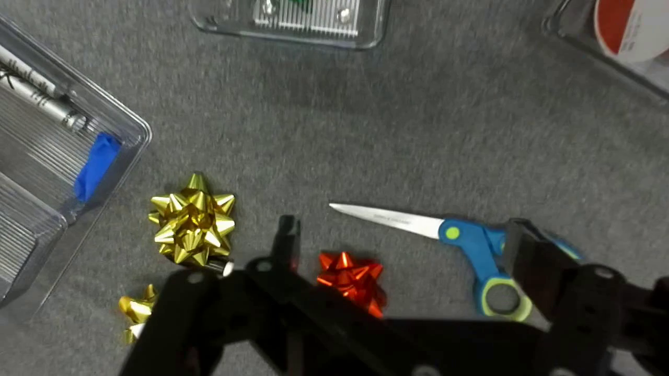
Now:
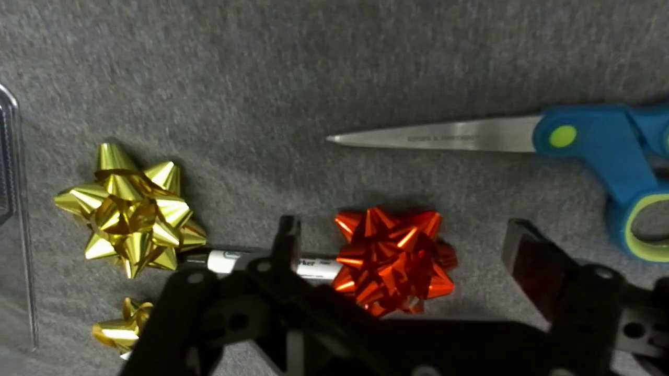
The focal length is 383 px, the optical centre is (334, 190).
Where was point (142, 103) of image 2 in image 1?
[229, 157]
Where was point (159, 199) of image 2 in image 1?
[217, 215]
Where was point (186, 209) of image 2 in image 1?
[232, 225]
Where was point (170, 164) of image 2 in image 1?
[231, 196]
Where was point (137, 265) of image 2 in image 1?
[188, 253]
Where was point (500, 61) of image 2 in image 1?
[427, 187]
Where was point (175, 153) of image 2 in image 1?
[235, 191]
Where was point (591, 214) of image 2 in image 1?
[466, 287]
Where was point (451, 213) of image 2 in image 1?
[388, 268]
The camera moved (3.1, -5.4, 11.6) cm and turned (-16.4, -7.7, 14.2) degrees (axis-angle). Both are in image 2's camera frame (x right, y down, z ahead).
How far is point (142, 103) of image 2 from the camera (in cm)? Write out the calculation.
In image 1: (229, 157)
Lens distortion: small
Corrected for the turn = (229, 157) rotated by (16.4, 7.7, -14.2) degrees = (259, 66)
Shift in x = 259 − 142 = 117 px
Pixels from centre = 259 − 334 = -75 px
Depth = (focal length × move right − pixels from centre × move ahead) / shift = (383 × 3.1 − (-75) × 11.6) / 117 = (1187.3 − (-870)) / 117 = 2057.3 / 117 = 17.6 cm
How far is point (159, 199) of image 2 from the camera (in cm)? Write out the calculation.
In image 1: (217, 215)
Lens distortion: small
Corrected for the turn = (217, 215) rotated by (16.4, 7.7, -14.2) degrees = (266, 127)
Shift in x = 266 − 159 = 107 px
Pixels from centre = 266 − 334 = -68 px
Depth = (focal length × move right − pixels from centre × move ahead) / shift = (383 × 3.1 − (-68) × 11.6) / 107 = (1187.3 − (-788.8)) / 107 = 1976.1 / 107 = 18.5 cm
